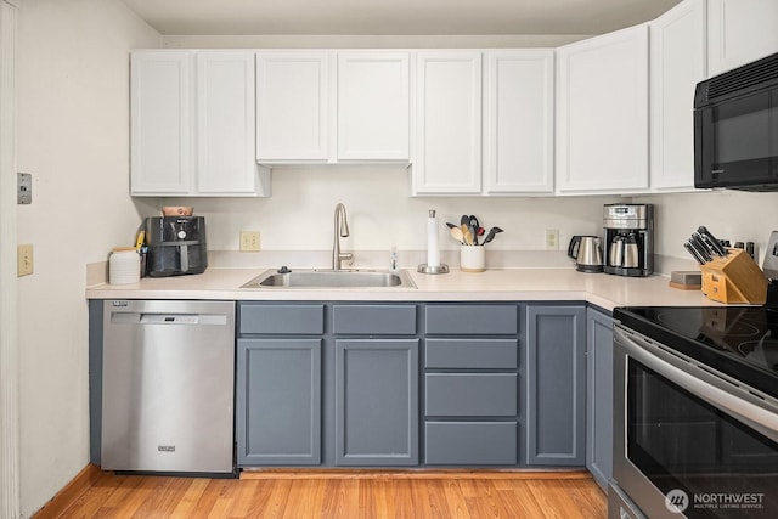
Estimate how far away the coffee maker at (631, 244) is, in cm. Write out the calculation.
Edges: (628, 203), (628, 276)
Actual size ≈ 36.7 cm
Size in the image = 276 − 203 = 73 px
Focal length ≈ 540 px
Depth = focal length × actual size ÷ size in the image = 540 × 36.7 ÷ 73 = 271.5 cm
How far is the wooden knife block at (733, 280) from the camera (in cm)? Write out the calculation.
Edges: (701, 279), (766, 279)
Actual size ≈ 24.1 cm
Size in the image = 766 − 701 = 65 px
Depth = focal length × actual size ÷ size in the image = 540 × 24.1 ÷ 65 = 200.2 cm
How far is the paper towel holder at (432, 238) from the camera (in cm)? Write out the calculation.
Edges: (435, 210), (422, 273)
Actual size ≈ 35.4 cm
Size in the image = √((435 − 422)² + (273 − 210)²) = 64 px
Depth = focal length × actual size ÷ size in the image = 540 × 35.4 ÷ 64 = 298.7 cm
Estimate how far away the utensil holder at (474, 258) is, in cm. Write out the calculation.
Edges: (472, 245), (472, 272)
Actual size ≈ 14.5 cm
Size in the image = 272 − 245 = 27 px
Depth = focal length × actual size ÷ size in the image = 540 × 14.5 ÷ 27 = 290.0 cm
